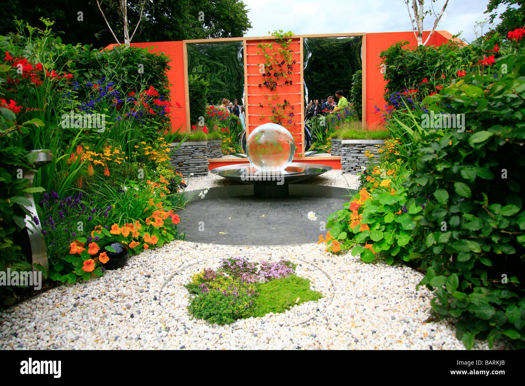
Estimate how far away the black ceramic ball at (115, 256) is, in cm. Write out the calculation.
Edges: (115, 242), (115, 269)
Physical size ≈ 22.9 cm
Size in pixels = 269 − 242 = 27 px
Focal length ≈ 340 px
Depth = focal length × physical size ÷ size in pixels = 340 × 22.9 ÷ 27 = 288.4 cm
